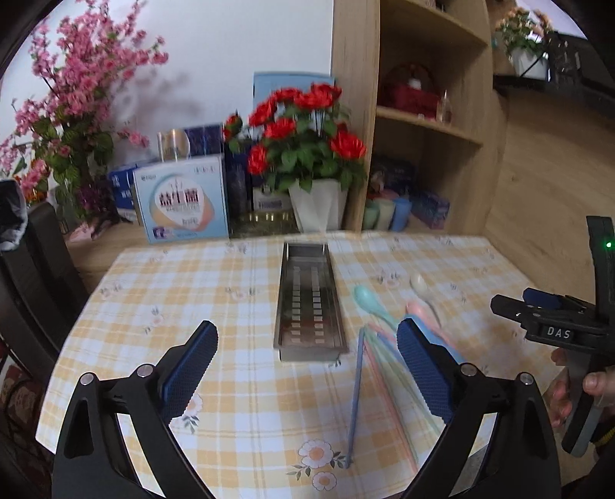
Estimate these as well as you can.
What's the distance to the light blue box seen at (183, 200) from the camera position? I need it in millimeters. Its depth is about 585 millimeters.
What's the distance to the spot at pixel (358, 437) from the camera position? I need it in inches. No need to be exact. Roughly 9 inches.
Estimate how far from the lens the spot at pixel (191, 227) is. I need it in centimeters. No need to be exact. Approximately 63 centimeters.
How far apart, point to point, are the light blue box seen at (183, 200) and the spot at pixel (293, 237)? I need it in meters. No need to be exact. Somewhere around 0.33 meters.
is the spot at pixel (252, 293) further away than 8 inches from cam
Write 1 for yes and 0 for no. 1
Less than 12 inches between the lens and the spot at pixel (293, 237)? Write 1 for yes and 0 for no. 0
